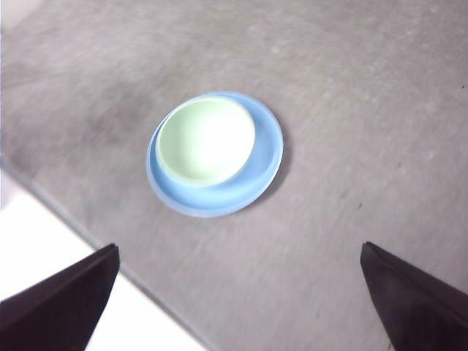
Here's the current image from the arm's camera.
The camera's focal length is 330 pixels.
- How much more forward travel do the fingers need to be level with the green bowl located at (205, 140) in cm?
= 37.4
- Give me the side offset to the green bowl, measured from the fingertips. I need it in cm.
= left: 5.1
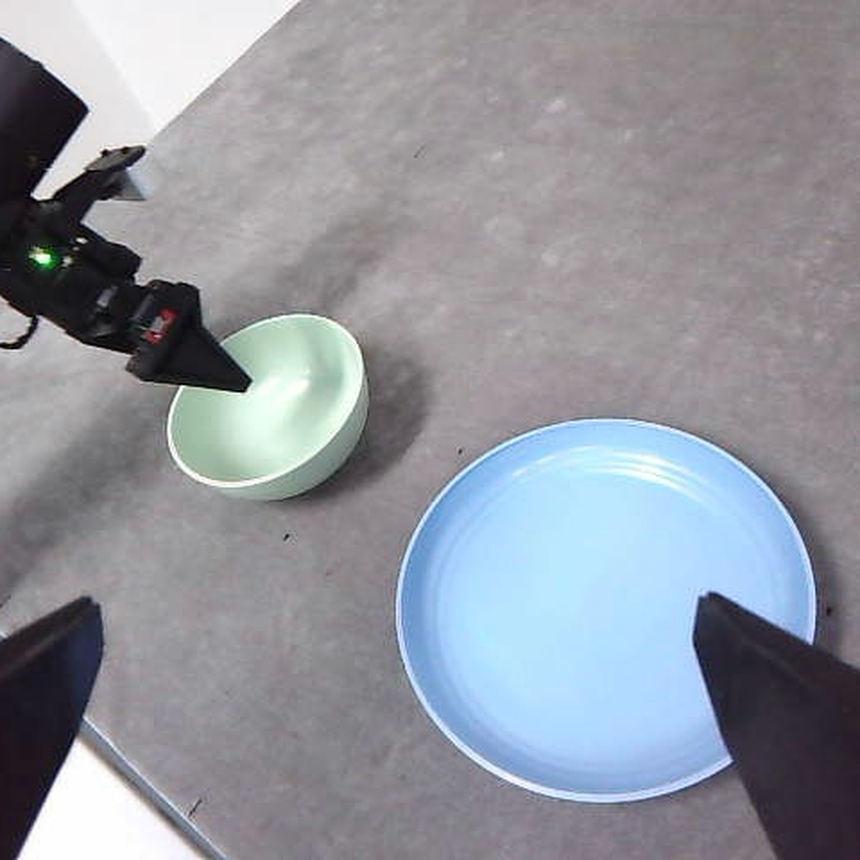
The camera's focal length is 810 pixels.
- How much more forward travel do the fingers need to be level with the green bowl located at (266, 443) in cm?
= 41.0
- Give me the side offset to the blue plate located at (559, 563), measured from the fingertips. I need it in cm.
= right: 8.6
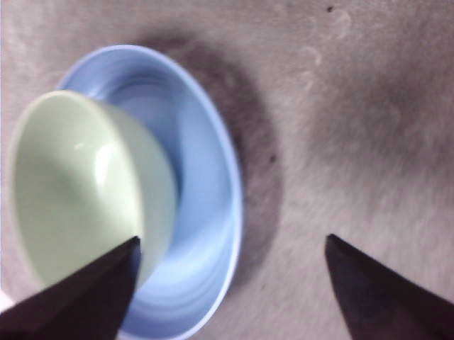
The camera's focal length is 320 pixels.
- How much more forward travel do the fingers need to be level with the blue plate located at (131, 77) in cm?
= 13.4
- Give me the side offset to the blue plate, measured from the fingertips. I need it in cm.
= left: 7.3
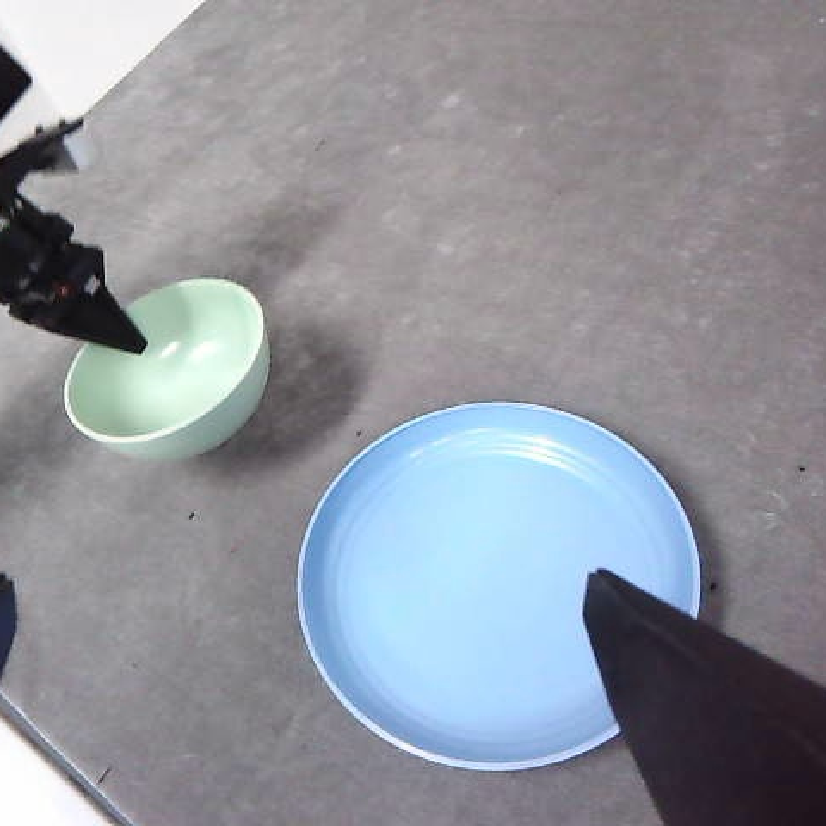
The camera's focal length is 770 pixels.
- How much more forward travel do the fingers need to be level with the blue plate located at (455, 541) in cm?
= 26.9
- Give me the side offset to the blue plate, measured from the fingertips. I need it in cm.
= right: 8.6
